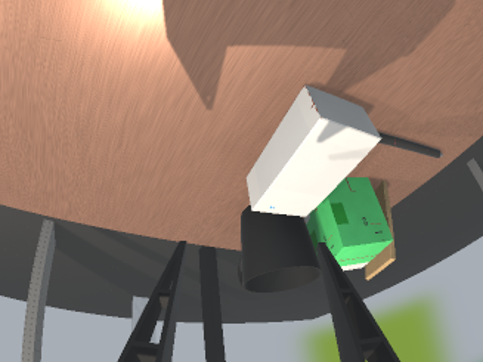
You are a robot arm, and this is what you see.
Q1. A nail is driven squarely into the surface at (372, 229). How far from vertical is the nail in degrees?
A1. 90°

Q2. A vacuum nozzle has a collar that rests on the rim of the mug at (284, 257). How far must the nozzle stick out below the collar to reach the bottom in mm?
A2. 68 millimetres

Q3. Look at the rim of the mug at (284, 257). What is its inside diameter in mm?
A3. 69 millimetres

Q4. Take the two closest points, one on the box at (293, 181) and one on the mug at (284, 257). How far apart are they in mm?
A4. 16 millimetres

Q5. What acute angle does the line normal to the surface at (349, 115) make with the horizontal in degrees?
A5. 0°

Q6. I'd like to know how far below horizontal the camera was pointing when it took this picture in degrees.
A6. 37°

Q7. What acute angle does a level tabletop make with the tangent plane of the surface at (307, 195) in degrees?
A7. 0°

